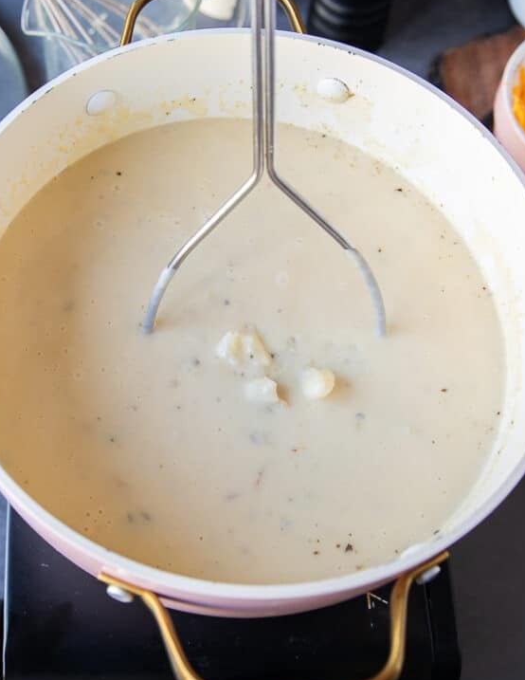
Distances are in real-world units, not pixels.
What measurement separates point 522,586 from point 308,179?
0.39 m

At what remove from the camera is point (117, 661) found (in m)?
0.58

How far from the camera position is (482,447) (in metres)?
0.63

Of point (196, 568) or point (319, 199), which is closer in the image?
point (196, 568)

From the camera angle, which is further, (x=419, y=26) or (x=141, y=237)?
(x=419, y=26)

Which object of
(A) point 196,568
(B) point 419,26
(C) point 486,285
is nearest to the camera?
(A) point 196,568

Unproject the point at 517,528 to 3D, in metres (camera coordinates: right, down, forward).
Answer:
(0.22, 0.16, 0.75)

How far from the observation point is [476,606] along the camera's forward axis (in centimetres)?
72

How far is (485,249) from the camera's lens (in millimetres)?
700

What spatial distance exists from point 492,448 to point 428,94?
272 millimetres

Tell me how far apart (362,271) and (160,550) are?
24 cm

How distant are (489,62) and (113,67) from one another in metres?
0.42

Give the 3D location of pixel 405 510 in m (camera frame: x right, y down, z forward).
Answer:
(0.10, 0.12, 0.60)

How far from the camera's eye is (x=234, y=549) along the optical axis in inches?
22.9

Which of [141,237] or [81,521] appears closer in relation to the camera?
[81,521]

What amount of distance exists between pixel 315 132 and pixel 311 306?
17 cm

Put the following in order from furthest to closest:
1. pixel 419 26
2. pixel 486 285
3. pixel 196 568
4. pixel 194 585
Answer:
1. pixel 419 26
2. pixel 486 285
3. pixel 196 568
4. pixel 194 585

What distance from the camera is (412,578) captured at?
0.48 m

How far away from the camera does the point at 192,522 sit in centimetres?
59

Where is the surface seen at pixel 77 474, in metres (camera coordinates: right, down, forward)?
(-0.13, 0.10, 0.60)

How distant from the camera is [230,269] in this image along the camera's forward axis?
69 cm

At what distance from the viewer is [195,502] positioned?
0.60 m

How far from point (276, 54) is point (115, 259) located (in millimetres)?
206
